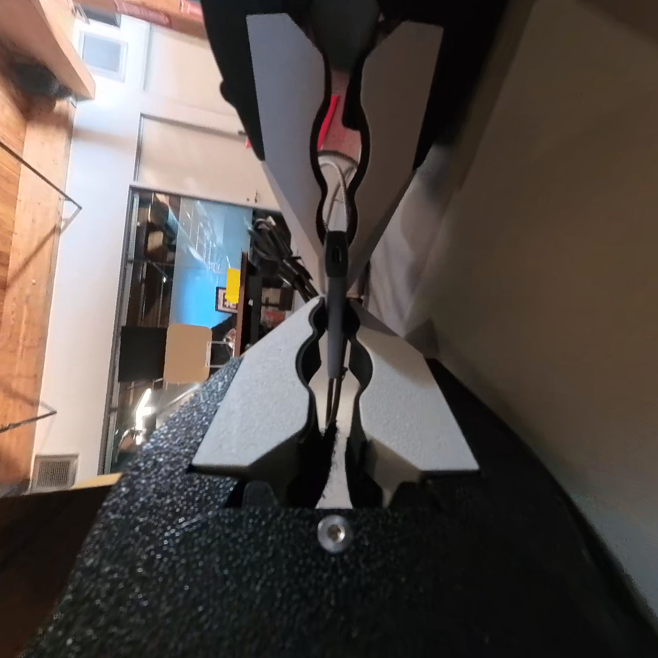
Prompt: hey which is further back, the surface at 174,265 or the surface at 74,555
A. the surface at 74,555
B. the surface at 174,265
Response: B.

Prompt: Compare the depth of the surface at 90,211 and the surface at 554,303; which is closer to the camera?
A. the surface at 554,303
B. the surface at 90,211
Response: A.

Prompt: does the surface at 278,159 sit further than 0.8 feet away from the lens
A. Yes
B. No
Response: B.

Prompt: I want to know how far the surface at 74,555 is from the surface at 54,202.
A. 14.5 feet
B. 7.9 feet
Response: A.

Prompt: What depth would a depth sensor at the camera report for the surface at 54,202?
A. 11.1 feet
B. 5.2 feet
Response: A.

